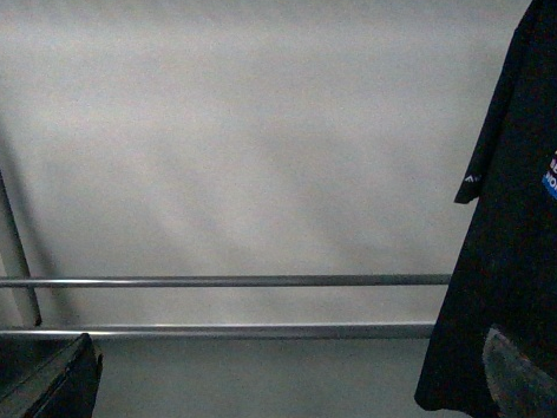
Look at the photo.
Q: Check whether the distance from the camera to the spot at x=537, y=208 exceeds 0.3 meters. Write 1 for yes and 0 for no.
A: 1
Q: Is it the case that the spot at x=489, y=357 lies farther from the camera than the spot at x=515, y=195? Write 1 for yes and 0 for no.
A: 0
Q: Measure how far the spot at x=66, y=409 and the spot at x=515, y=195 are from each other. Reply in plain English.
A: The distance from the spot at x=66, y=409 to the spot at x=515, y=195 is 0.748 meters.
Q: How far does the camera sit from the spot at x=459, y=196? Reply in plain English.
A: Looking through the camera, the spot at x=459, y=196 is about 0.766 meters away.
